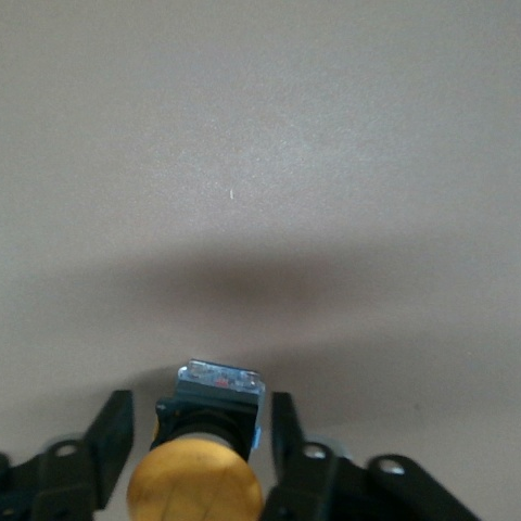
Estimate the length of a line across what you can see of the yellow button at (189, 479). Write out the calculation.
True span ≈ 3.6 cm
Opposite edges: (130, 479), (257, 479)
Apparent span = 257 - 130 = 127 px
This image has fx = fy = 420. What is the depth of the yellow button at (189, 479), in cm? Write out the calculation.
Distance = focal length * true span / apparent span = 420 * 3.6 / 127 = 11.9 cm
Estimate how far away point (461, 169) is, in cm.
17.6
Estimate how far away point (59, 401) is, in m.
0.198
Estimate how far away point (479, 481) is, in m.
0.189
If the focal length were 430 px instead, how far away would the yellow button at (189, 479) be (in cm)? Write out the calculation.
Distance = focal length * true span / apparent span = 430 * 3.6 / 127 = 12.2 cm
